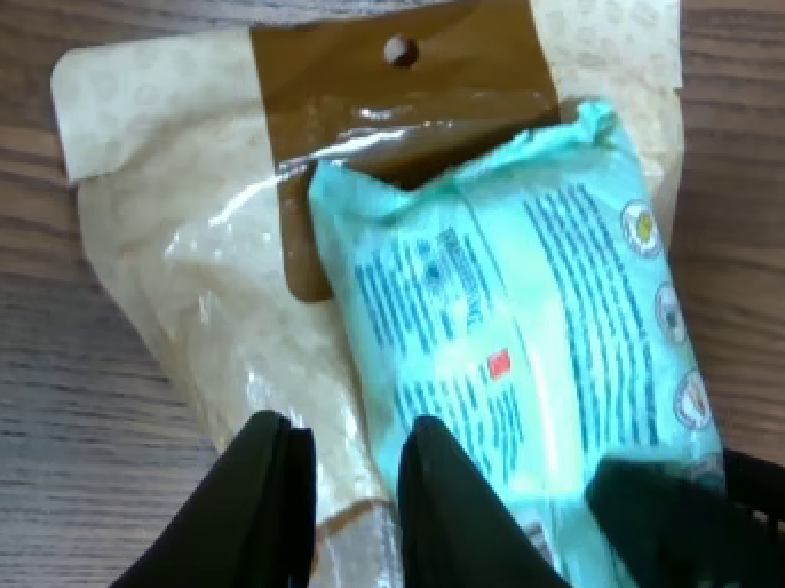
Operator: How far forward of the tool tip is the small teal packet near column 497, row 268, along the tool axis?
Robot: around 2.3 inches
